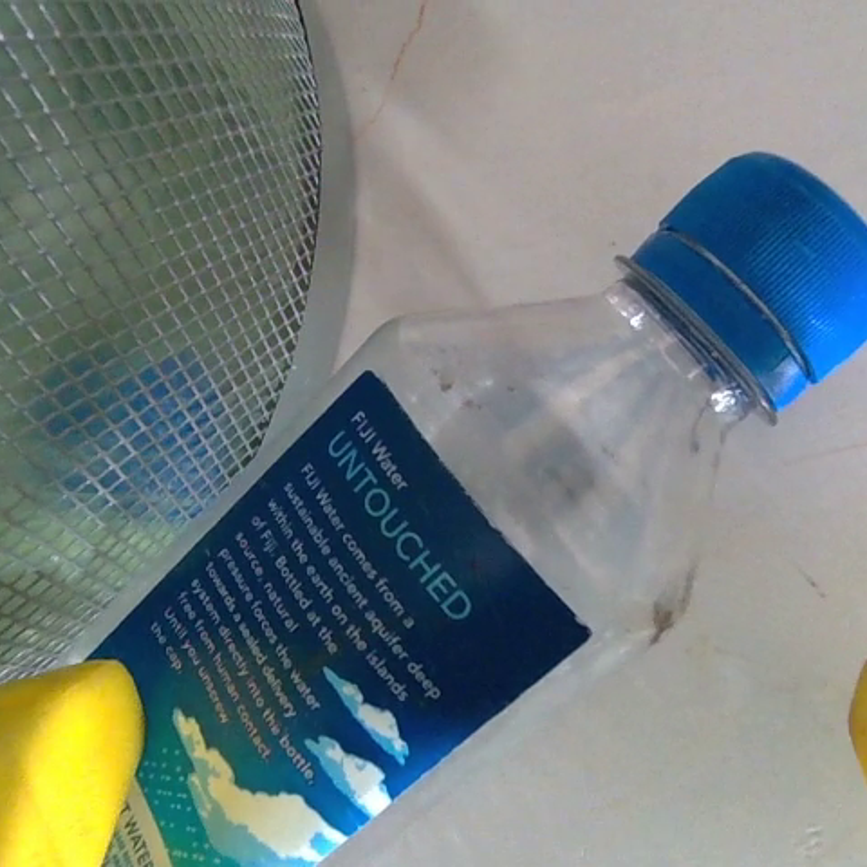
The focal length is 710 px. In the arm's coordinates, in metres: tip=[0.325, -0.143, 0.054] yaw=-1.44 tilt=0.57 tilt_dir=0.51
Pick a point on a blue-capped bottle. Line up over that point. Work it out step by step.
Blue-capped bottle: pixel (466, 533)
Going straight down, the gripper lands at: (493, 697)
Gap right in the picture: about 0.002 m
Gap up in the picture: about 0.023 m
Picture right, in the arm's axes = (cos(yaw), sin(yaw)) = (cos(-1.44), sin(-1.44)) = (0.130, -0.991)
Picture up, in the arm's axes = (-sin(yaw), cos(yaw)) = (0.991, 0.130)
Move = gap right * picture right + gap up * picture up = 0.002 * (0.130, -0.991) + 0.023 * (0.991, 0.130) = (0.023, 0.001) m
Goal = tip + move = (0.325, -0.143) + (0.023, 0.001) = (0.348, -0.142) m
Length of the move = sqrt(0.023^2 + 0.001^2) = 0.023 m
Lined up already (within 0.02 m)? 0.023 >= 0.02, so no
